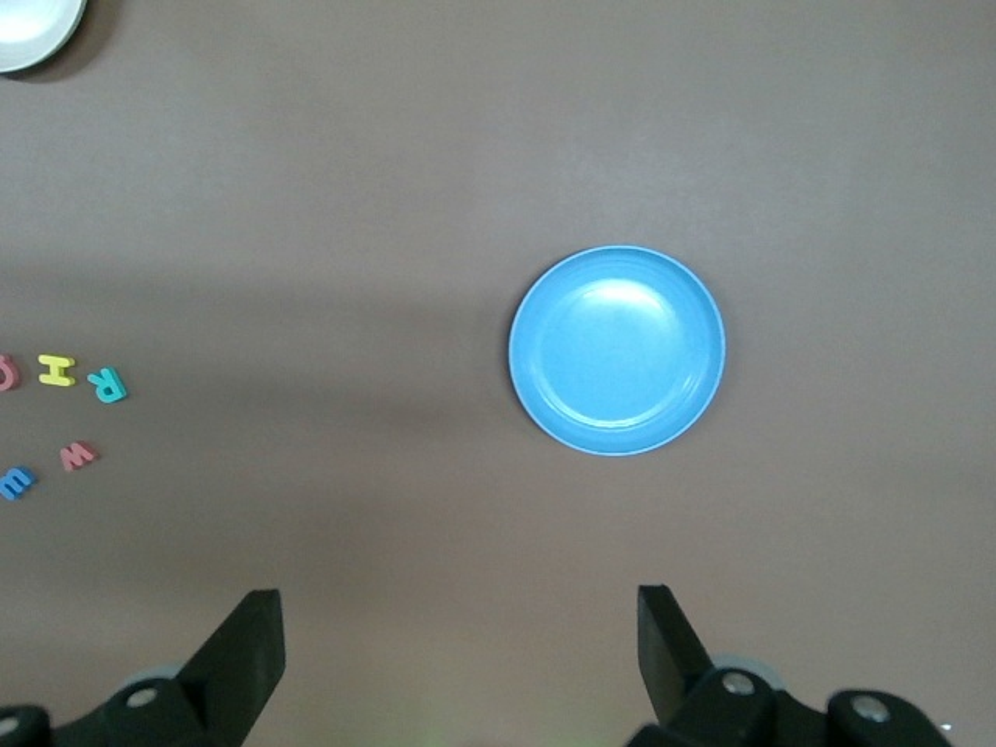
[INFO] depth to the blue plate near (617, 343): 0.57 m
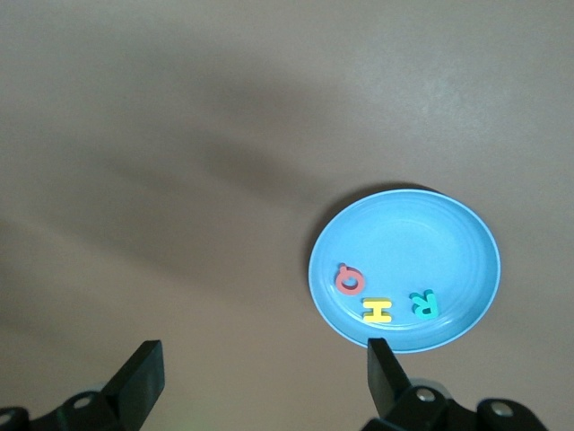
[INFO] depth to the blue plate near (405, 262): 0.38 m
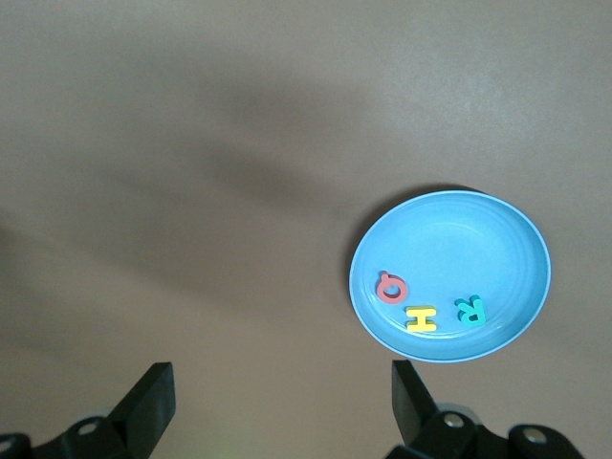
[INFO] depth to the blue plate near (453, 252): 0.38 m
